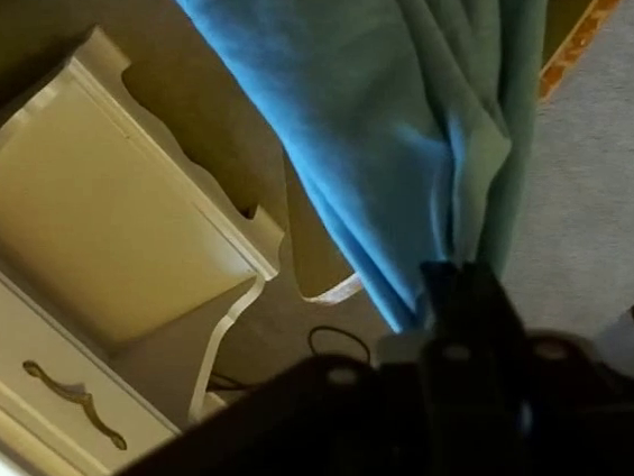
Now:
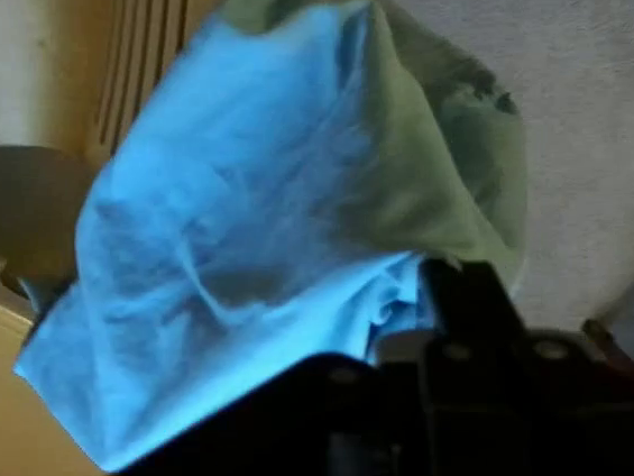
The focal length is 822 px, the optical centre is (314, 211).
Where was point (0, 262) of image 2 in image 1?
[125, 61]
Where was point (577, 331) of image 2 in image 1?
[626, 310]
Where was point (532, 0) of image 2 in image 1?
out of view
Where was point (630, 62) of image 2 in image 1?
out of view
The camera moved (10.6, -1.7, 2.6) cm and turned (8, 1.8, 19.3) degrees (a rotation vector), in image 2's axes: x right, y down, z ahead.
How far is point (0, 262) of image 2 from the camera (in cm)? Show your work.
Match in image 1: (125, 61)
Lens distortion: small
Corrected for the turn = (125, 61) rotated by (-8, -1.8, -19.3) degrees = (80, 249)
Parallax in x = 80 − 0 = 80 px
Pixels from centre = 80 − 314 = -234 px
Depth = (focal length × move right − pixels from centre × move ahead) / parallax = (822 × 10.6 − (-234) × 2.6) / 80 = (8713.2 − (-608.4)) / 80 = 9321.6 / 80 = 116.5 cm
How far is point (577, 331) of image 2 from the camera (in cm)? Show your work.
Match in image 1: (626, 310)
Lens distortion: small
Corrected for the turn = (626, 310) rotated by (-8, -1.8, -19.3) degrees = (637, 319)
Parallax in x = 637 − 577 = 60 px
Pixels from centre = 637 − 314 = 323 px
Depth = (focal length × move right − pixels from centre × move ahead) / parallax = (822 × 10.6 − 323 × 2.6) / 60 = (8713.2 − 839.8) / 60 = 7873.4 / 60 = 131.2 cm
